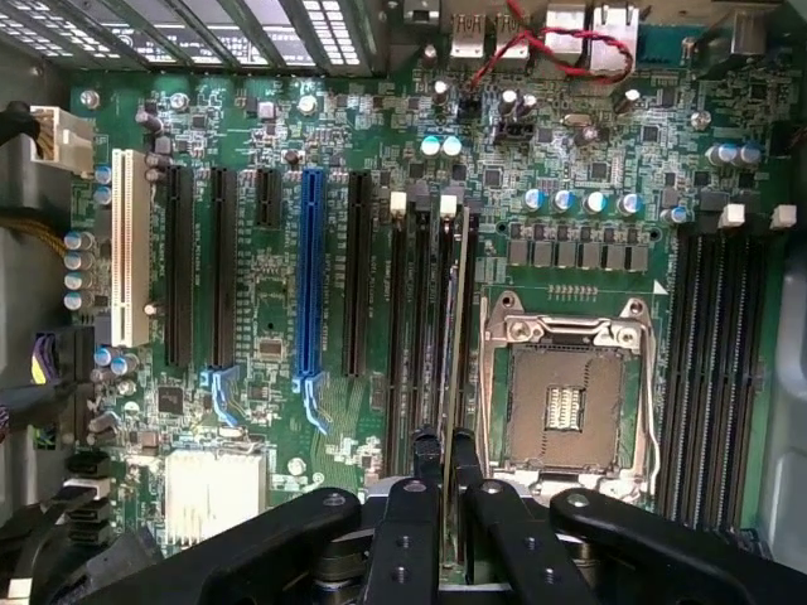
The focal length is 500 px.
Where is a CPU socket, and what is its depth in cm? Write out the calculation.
Position in the image: (568, 401)
Edge pixels: (481, 391), (651, 399)
Apparent span = sqrt((651 - 481)**2 + (399 - 391)**2) = 170 px
Actual span ~ 7.6 cm
Distance from the camera = focal length * actual span / apparent span = 500 * 7.6 / 170 = 22.4 cm
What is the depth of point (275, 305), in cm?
22.7
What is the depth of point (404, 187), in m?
0.220
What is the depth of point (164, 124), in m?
0.222
